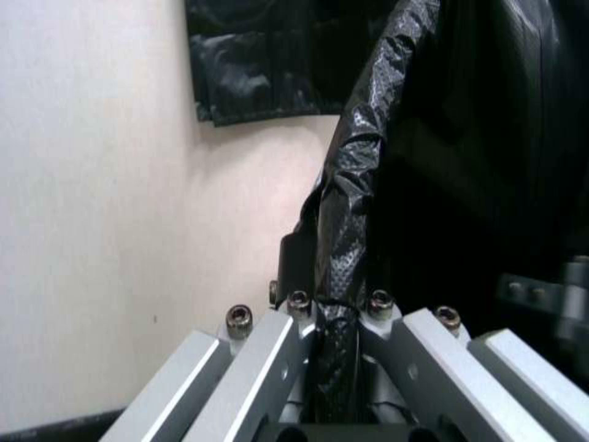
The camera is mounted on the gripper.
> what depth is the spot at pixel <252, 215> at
The z-distance from the camera to the spot at pixel <252, 215> is 0.423 m.
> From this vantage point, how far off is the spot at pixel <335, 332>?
Measured from the camera, the spot at pixel <335, 332> is 0.100 m away.
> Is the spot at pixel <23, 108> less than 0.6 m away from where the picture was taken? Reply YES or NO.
YES
